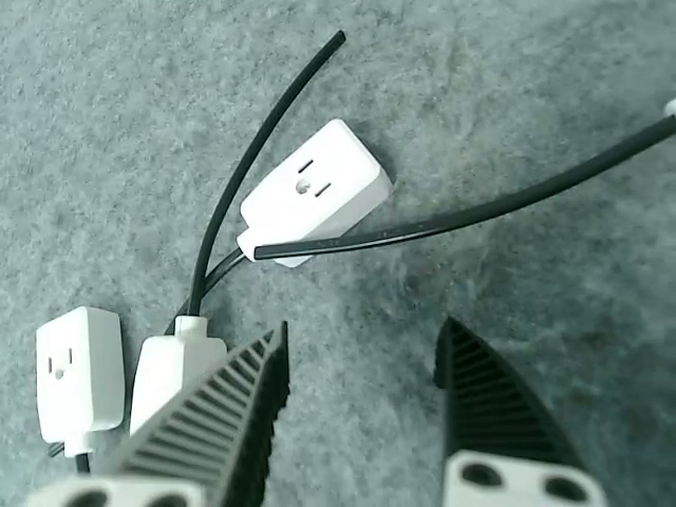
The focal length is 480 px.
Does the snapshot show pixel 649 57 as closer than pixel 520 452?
No

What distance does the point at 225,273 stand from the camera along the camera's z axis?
0.609 feet

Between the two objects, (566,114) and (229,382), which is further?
(566,114)

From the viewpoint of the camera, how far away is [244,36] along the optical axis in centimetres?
22.1

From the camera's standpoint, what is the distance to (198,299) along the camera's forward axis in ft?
0.593

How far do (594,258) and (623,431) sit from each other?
48 mm

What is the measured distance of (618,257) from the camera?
0.454ft

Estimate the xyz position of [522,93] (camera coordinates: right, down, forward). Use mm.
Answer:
(64, -52, 159)

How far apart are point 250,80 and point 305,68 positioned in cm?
3.2

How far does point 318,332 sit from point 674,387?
0.341ft

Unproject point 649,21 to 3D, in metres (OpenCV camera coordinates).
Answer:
(0.099, -0.071, 0.147)

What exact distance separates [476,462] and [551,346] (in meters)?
0.076

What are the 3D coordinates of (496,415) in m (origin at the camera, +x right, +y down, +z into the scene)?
(0.030, 0.030, 0.086)

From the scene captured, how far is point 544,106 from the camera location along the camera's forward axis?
156mm

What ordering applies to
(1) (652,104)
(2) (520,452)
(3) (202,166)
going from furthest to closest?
(3) (202,166) > (1) (652,104) > (2) (520,452)

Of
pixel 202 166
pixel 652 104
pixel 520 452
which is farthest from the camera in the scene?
pixel 202 166

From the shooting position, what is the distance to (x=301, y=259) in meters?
0.171

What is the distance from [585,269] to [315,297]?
0.282ft

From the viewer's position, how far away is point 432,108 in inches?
6.74

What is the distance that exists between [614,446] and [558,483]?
0.076m

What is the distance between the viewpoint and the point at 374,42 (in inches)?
7.39

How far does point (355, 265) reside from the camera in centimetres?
16.7
